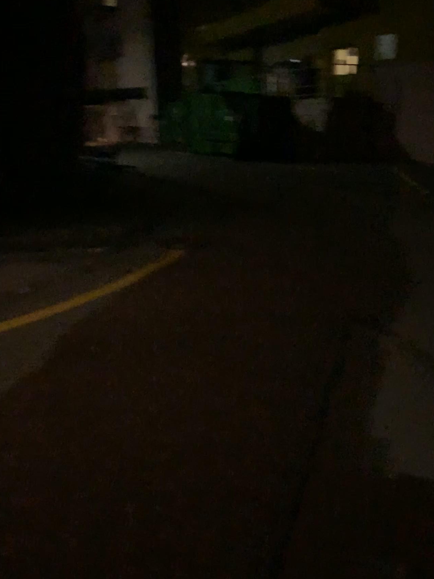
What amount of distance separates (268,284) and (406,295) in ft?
3.96

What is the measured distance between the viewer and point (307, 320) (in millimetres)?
4180

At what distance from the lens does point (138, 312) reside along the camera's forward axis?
14.2 ft

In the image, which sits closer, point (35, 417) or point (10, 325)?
point (35, 417)

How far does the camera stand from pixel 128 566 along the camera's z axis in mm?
1904

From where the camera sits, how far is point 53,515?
7.01 ft

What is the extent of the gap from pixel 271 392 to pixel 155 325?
126 centimetres

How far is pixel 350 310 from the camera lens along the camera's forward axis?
4.38 m

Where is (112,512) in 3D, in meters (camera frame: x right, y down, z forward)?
(-0.41, 0.87, 2.16)

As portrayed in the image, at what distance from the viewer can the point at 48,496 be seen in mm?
2234

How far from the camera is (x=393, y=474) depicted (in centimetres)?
243

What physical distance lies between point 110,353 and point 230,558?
1.88 metres

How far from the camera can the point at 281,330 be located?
3.99 m

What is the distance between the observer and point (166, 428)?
9.03 ft

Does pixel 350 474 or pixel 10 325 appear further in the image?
pixel 10 325

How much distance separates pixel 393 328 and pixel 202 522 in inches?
96.8

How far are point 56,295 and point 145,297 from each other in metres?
0.76

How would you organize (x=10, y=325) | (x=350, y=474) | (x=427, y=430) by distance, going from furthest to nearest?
(x=10, y=325), (x=427, y=430), (x=350, y=474)

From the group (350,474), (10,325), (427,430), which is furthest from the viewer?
(10,325)

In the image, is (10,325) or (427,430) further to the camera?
(10,325)

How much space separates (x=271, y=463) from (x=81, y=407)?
107 centimetres

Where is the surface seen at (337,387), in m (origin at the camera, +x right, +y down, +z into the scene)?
(0.70, 0.57, 3.20)

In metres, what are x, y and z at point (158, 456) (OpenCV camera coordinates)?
(-0.27, 0.77, 2.53)
